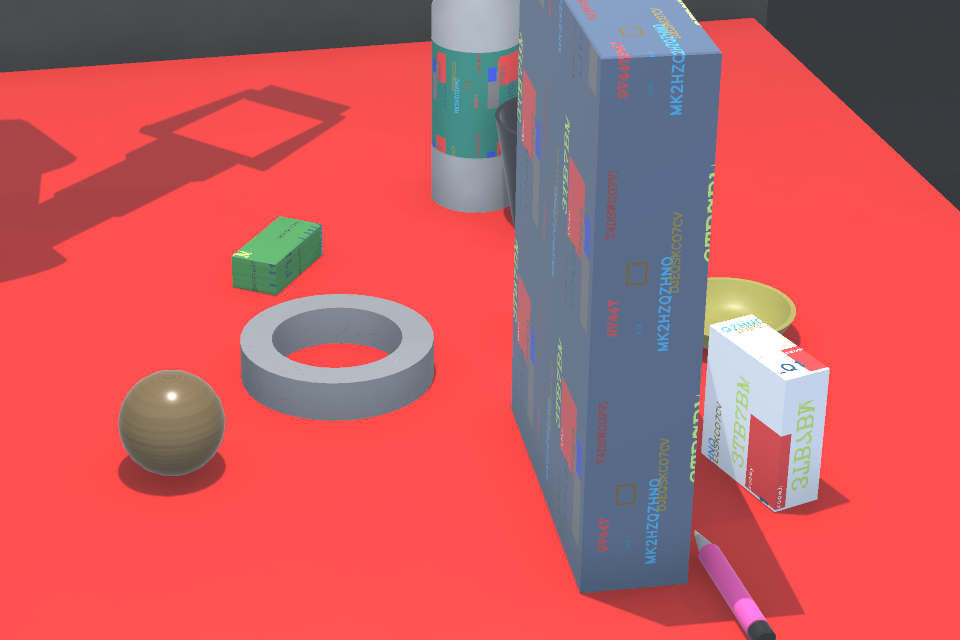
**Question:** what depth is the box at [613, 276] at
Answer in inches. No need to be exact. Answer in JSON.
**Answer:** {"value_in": 40}

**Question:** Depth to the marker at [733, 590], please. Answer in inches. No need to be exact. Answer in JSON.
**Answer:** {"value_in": 42}

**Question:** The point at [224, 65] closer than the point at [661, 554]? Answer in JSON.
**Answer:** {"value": false}

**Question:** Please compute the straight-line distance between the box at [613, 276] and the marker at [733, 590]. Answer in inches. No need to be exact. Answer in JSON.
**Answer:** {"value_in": 7}

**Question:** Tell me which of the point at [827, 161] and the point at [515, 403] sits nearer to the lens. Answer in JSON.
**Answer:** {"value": "point at [515, 403]"}

